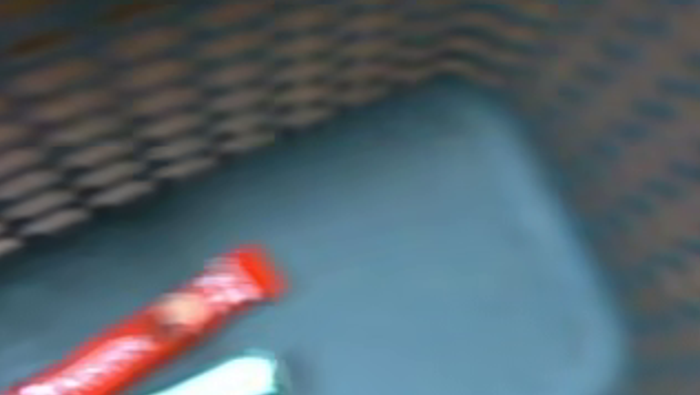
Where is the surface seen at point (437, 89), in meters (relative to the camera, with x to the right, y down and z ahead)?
(0.055, -0.065, 0.448)

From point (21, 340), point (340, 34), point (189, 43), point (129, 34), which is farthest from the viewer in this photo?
point (21, 340)

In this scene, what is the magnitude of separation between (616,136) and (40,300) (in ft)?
1.041

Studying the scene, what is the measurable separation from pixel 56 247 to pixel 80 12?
17.3 centimetres

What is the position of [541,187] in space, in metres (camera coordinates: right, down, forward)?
(0.118, -0.006, 0.437)

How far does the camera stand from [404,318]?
16.40 inches

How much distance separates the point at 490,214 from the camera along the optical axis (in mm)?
440

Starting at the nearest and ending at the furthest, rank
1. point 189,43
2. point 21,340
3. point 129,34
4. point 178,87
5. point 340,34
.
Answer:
point 129,34 → point 189,43 → point 178,87 → point 340,34 → point 21,340

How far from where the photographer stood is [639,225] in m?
0.380

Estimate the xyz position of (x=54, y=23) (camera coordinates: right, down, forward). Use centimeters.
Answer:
(-10.2, -6.0, 26.7)

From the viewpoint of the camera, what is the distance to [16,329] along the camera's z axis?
1.284ft

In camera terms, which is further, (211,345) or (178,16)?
(211,345)

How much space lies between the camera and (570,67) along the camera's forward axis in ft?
1.247

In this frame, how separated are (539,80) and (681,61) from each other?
0.103 meters

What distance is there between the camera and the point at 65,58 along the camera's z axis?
28.5 cm

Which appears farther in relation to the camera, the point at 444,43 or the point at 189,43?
the point at 444,43

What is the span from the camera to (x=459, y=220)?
437 millimetres

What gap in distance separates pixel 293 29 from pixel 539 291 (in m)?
0.213

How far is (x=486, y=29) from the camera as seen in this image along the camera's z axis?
1.316ft

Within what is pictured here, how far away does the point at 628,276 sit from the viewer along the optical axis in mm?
406

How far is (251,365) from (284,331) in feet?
0.126

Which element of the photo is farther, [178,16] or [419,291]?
[419,291]

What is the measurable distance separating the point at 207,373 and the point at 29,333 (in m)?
0.099
